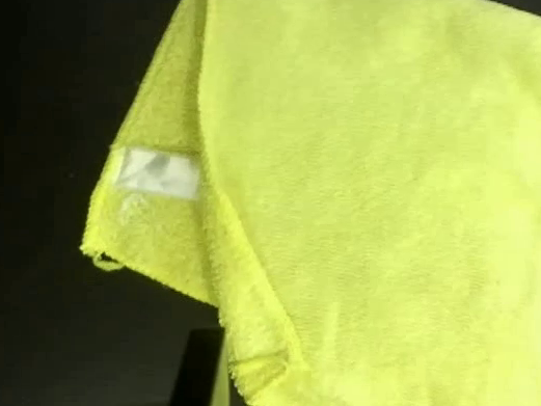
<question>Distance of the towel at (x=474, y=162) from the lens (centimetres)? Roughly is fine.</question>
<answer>Around 33 centimetres.</answer>
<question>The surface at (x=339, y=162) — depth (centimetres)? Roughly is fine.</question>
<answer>Around 33 centimetres.</answer>
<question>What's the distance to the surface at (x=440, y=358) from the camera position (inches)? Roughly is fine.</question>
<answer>Around 13 inches.</answer>
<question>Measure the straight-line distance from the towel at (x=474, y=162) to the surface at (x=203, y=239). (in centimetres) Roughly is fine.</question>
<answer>Around 12 centimetres.</answer>
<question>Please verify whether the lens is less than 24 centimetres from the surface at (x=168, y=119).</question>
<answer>No.</answer>
